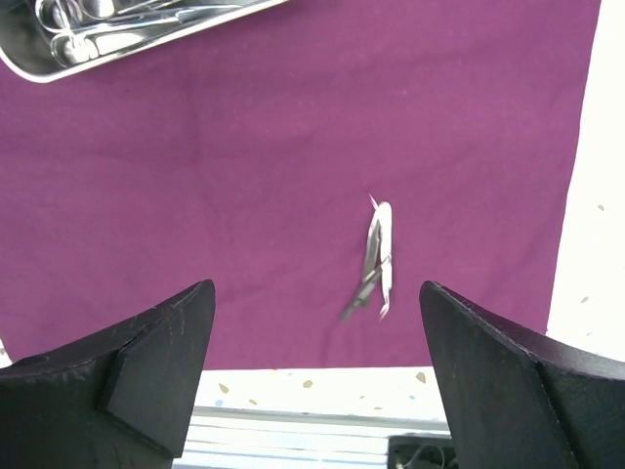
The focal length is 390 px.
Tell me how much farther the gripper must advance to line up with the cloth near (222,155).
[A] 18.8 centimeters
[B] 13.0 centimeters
A
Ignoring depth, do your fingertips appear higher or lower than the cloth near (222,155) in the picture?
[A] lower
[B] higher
A
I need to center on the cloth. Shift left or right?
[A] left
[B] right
A
